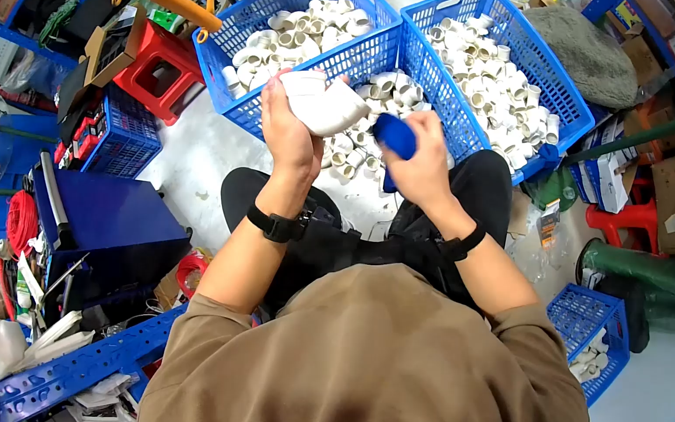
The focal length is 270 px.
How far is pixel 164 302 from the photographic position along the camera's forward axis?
1.07 meters

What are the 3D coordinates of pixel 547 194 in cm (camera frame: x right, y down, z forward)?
(103.4, -8.5, 102.9)

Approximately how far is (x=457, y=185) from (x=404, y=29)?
64.0cm

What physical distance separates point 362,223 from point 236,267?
32.94 inches

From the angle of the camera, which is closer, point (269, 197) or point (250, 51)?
point (269, 197)

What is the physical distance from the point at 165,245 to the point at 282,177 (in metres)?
1.22

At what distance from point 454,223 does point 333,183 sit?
0.82m

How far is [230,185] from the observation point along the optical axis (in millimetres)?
639

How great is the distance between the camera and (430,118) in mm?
345

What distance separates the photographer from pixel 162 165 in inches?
49.34

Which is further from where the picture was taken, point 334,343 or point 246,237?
point 246,237

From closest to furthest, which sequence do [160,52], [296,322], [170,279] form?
[296,322] < [160,52] < [170,279]

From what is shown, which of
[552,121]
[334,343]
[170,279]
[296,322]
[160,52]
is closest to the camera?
[334,343]

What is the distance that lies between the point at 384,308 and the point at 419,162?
7.65 inches

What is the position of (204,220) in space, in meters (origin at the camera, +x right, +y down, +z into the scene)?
(-0.653, 0.046, 1.213)

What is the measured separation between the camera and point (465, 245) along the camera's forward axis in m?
0.35

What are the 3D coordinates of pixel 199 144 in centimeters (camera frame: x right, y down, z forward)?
(-72.1, -34.7, 124.7)

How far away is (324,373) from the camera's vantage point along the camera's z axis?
221mm

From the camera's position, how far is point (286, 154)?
29.5 cm

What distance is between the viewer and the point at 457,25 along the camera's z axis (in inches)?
33.75

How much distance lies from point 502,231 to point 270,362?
53.2cm

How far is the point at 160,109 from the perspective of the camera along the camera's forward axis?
3.609 ft

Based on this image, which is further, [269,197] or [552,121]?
[552,121]
